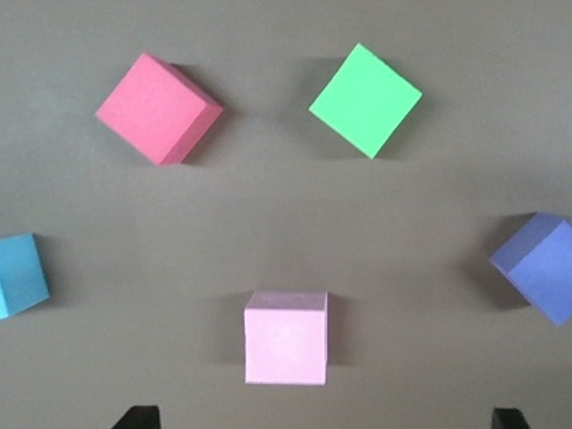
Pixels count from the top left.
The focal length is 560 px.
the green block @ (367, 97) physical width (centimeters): 6
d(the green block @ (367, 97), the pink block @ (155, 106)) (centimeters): 16
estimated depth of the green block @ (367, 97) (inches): 16
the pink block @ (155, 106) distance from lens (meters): 0.41
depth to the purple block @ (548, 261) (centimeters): 43
